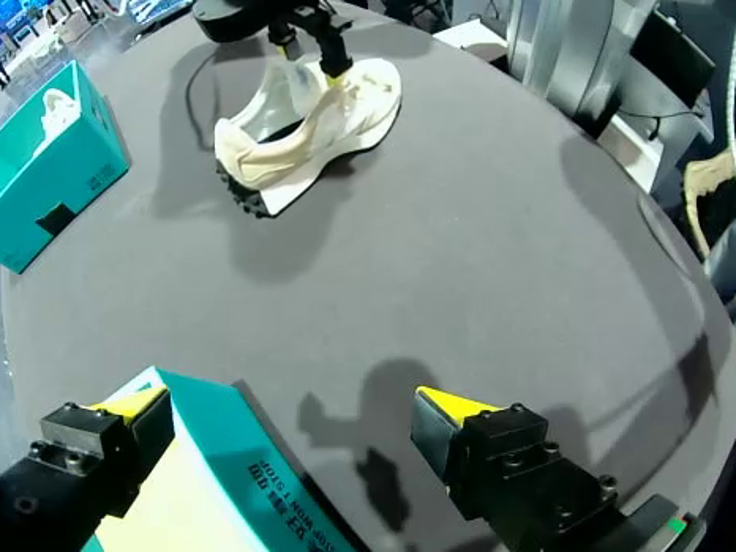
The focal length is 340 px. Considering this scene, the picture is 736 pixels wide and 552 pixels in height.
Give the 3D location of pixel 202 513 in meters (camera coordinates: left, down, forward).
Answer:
(0.126, 0.201, 0.201)

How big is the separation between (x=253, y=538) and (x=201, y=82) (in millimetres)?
675

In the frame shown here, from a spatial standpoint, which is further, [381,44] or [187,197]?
[381,44]

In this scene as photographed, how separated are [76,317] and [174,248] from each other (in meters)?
0.184

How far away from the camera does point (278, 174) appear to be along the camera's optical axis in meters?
0.341

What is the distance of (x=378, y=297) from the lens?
335 mm

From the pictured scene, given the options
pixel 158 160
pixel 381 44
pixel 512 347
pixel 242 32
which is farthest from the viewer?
pixel 381 44

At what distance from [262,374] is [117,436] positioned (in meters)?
0.258

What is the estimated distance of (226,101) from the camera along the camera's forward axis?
1.523 feet

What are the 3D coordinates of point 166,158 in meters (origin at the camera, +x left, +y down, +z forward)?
(0.301, -0.183, 0.421)

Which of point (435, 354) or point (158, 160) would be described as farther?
point (158, 160)

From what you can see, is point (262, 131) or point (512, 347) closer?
point (512, 347)

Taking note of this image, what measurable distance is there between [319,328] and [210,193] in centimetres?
23.3

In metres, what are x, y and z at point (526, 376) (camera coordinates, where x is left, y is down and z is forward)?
(-0.164, 0.099, 0.301)

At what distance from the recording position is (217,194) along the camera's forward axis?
1.275 feet

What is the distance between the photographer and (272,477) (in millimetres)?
216

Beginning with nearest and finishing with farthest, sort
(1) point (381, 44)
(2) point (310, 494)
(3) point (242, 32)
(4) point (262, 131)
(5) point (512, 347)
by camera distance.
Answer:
(3) point (242, 32) → (2) point (310, 494) → (5) point (512, 347) → (4) point (262, 131) → (1) point (381, 44)

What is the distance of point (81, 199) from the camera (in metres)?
0.376

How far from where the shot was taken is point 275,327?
1.059 feet

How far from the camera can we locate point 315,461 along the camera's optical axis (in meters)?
0.273

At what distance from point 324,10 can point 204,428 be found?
0.332 metres

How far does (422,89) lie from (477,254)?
11.24 inches

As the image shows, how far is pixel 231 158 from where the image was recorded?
298 mm
